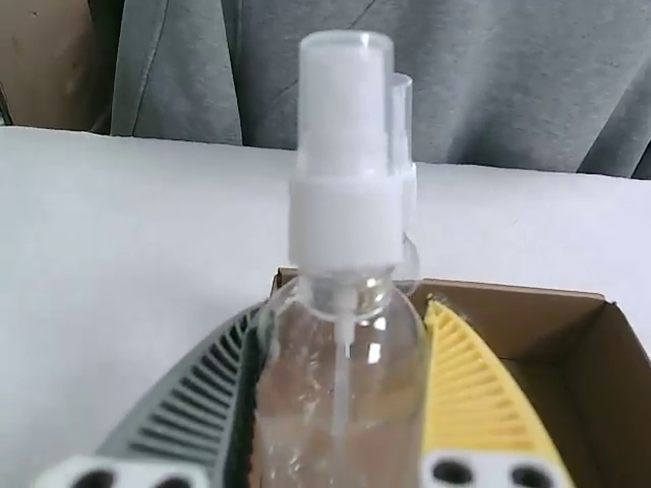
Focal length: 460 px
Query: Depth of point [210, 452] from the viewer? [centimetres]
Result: About 8.1 centimetres.
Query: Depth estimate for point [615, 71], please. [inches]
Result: About 15.4 inches.
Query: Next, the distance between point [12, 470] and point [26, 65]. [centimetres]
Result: Just about 118.1 centimetres.
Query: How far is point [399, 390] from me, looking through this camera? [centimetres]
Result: The depth is 10.2 centimetres.
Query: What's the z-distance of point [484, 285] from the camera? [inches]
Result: That's 9.0 inches.
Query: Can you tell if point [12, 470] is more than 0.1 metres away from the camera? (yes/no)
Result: Yes
